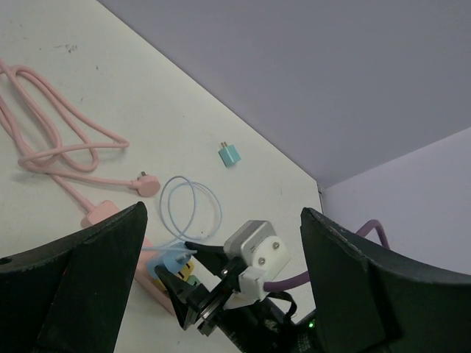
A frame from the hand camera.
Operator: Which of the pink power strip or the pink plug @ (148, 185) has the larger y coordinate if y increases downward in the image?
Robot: the pink power strip
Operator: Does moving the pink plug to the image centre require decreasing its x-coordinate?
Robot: no
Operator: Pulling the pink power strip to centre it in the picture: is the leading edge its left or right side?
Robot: right
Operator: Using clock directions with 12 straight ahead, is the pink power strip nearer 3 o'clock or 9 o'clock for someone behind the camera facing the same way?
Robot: 9 o'clock
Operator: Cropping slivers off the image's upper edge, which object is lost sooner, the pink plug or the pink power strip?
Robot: the pink plug
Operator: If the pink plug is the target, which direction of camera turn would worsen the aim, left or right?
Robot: right
